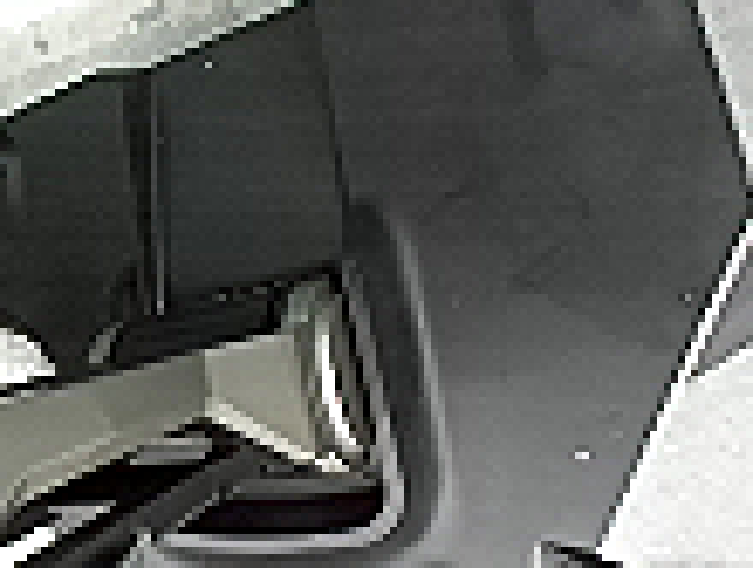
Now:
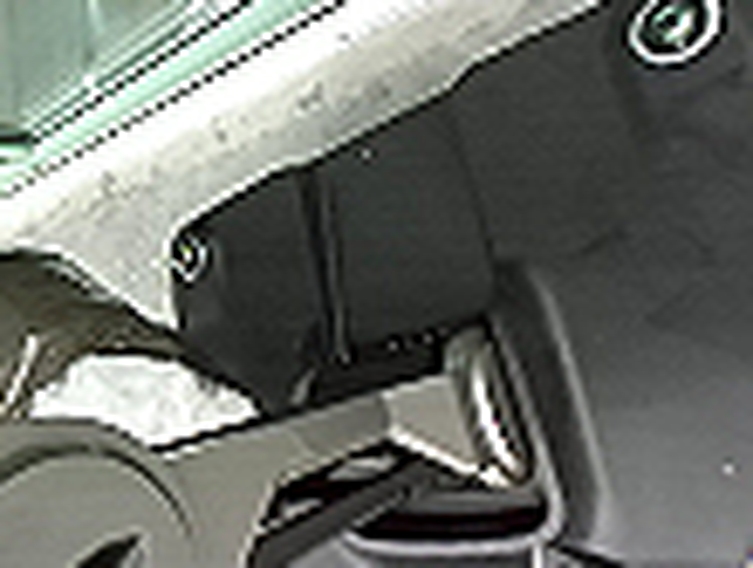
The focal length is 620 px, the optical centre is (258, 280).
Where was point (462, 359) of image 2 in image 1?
[303, 315]
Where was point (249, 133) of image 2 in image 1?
[77, 45]
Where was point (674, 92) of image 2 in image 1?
[566, 13]
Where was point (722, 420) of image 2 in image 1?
[576, 393]
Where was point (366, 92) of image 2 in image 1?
[214, 13]
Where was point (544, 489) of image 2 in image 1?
[383, 474]
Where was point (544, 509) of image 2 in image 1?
[380, 498]
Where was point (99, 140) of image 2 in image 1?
out of view
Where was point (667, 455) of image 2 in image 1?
[515, 431]
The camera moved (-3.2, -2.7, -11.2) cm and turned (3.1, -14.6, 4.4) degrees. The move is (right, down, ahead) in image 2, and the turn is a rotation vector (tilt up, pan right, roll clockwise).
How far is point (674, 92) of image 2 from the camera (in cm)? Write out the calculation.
Match in image 1: (566, 13)
Lens distortion: small
Corrected for the turn = (566, 13) rotated by (-3.1, 14.6, -4.4) degrees = (760, -24)
Shift in y = -24 - 92 = -116 px
Pixels from centre = -24 - 280 = -304 px
Depth = (focal length × move down - pixels from centre × move ahead) / shift = (620 × (-2.7) - (-304) × (-11.2)) / (-116) = (-1674 - 3404.8) / (-116) = -5078.8 / (-116) = 43.8 cm
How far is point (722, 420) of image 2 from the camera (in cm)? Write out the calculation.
Match in image 1: (576, 393)
Lens distortion: small
Corrected for the turn = (576, 393) rotated by (-3.1, 14.6, -4.4) degrees = (829, 417)
Shift in x = 829 - 722 = 107 px
Pixels from centre = 829 - 258 = 571 px
Depth = (focal length × move right - pixels from centre × move ahead) / shift = (620 × (-3.2) - 571 × (-11.2)) / 107 = (-1984 - (-6395.2)) / 107 = 4411.2 / 107 = 41.2 cm
